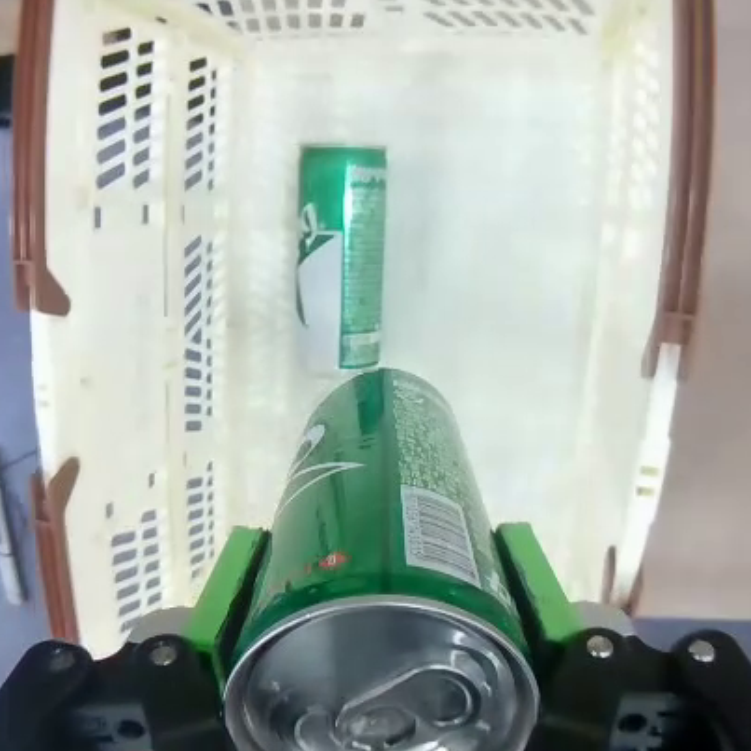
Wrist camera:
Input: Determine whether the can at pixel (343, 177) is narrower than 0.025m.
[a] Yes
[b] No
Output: [b]
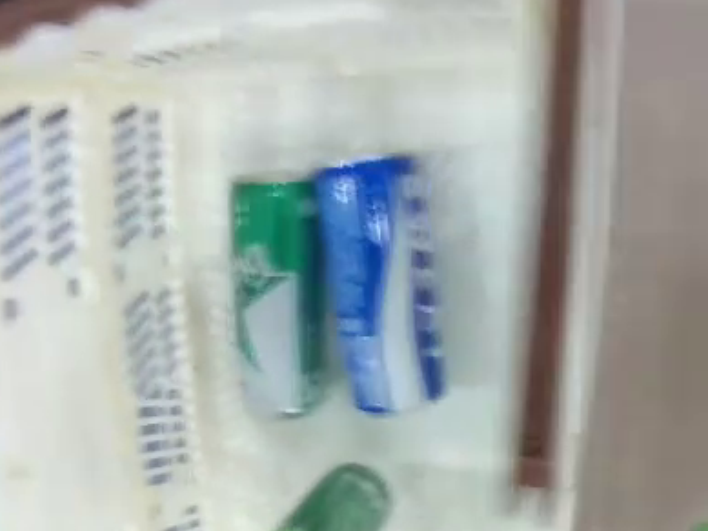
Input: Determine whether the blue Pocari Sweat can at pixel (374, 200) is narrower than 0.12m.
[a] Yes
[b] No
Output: [a]
